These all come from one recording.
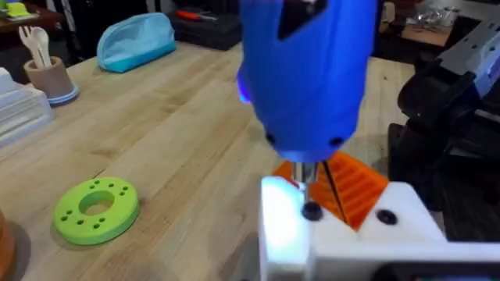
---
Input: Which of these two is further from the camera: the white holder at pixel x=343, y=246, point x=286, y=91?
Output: Point x=286, y=91
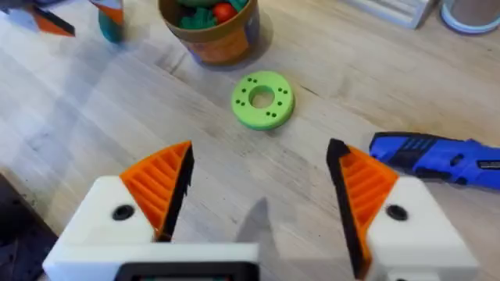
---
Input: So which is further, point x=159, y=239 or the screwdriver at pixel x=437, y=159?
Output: The screwdriver at pixel x=437, y=159
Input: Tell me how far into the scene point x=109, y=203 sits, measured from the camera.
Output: 15.3 centimeters
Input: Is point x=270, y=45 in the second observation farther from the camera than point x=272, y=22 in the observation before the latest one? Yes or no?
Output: Yes
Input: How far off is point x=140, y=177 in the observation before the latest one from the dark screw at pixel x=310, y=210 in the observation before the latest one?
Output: 34.6 centimeters
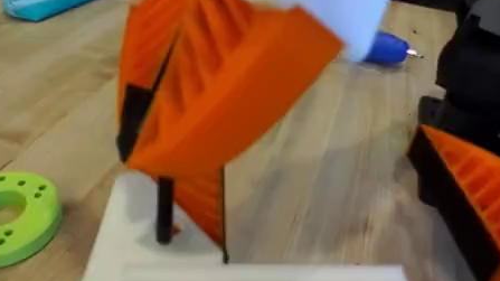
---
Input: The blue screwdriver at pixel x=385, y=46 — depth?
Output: 60.2 centimeters
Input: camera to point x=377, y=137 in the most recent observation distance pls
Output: 48.6 centimeters
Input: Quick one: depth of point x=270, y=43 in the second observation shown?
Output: 45.7 centimeters
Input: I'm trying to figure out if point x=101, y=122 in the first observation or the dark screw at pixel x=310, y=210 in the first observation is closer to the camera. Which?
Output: The dark screw at pixel x=310, y=210 in the first observation
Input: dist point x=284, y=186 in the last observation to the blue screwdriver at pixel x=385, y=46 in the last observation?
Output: 31.4 centimeters
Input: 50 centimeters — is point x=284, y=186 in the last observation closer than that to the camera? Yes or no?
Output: Yes
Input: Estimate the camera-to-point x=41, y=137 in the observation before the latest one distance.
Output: 47.2 centimeters
